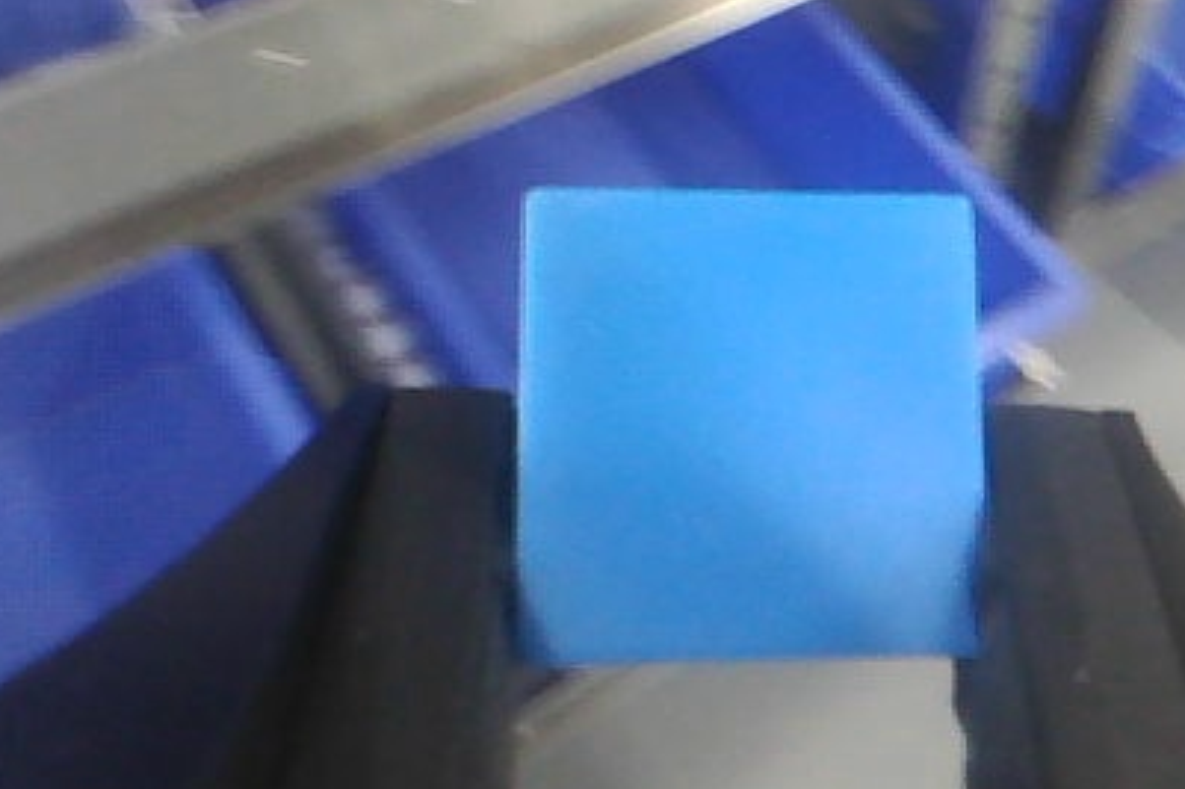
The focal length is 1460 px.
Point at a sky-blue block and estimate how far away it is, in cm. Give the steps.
Pixel: (752, 424)
Endpoints: (752, 190), (752, 660)
Size in pixels = 660 - 190 = 470 px
True size: about 3.9 cm
Distance from the camera = focal length * true size / size in pixels = 1460 * 3.9 / 470 = 12.1 cm
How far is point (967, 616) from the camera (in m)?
0.114
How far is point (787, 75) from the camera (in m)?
1.098
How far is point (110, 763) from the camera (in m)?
0.073
